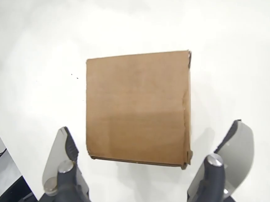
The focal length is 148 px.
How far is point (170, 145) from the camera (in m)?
0.105
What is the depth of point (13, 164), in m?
0.544
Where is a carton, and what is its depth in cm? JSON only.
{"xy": [137, 108], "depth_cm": 10.8}
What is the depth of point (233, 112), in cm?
17.4
